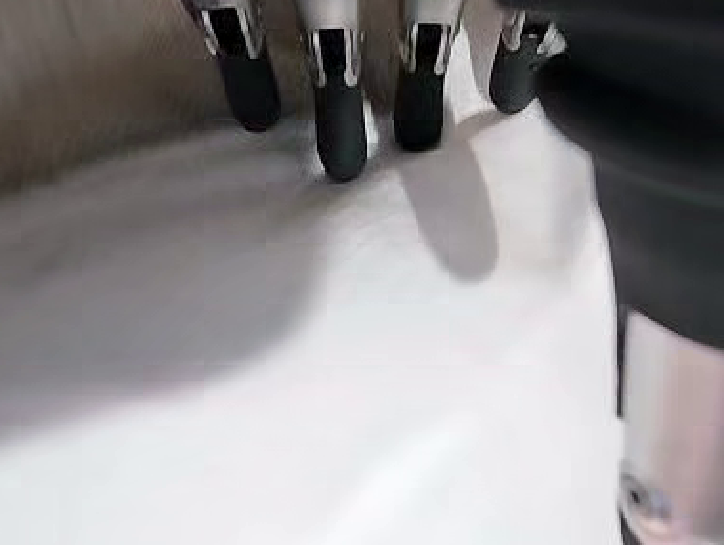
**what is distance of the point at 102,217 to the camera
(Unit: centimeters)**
17 cm

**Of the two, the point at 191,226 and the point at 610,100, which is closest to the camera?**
the point at 610,100

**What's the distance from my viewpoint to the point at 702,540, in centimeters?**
11 cm

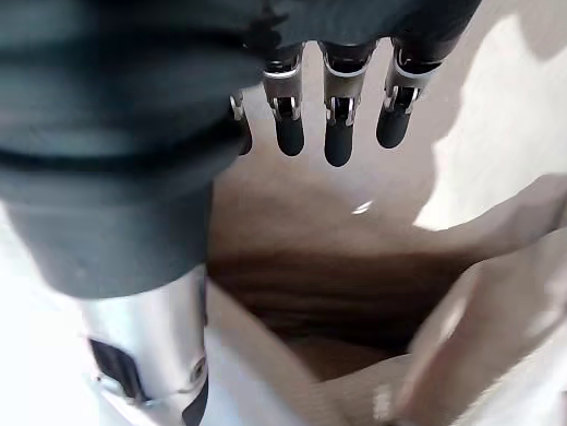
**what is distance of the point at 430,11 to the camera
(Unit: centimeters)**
9 cm

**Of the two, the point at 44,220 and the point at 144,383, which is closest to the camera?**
the point at 44,220

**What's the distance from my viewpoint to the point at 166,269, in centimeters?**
8 cm

